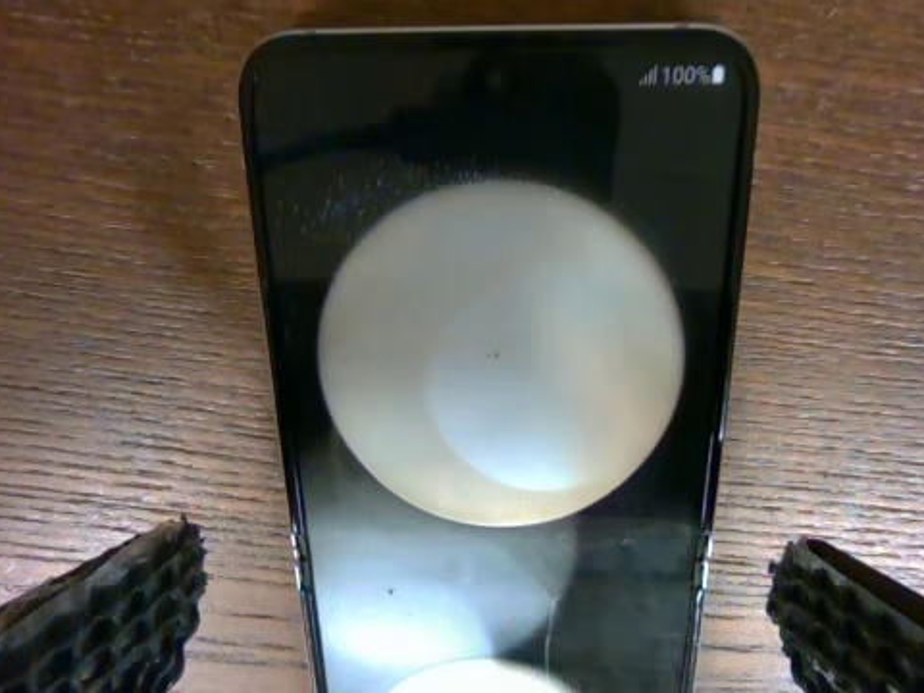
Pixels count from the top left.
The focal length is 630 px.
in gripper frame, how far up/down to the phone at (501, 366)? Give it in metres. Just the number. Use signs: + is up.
0.028
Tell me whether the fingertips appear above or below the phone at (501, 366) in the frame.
below
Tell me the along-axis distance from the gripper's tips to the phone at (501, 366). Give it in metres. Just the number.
0.013
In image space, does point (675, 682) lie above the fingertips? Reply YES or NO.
NO
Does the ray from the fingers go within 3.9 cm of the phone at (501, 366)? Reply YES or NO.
YES
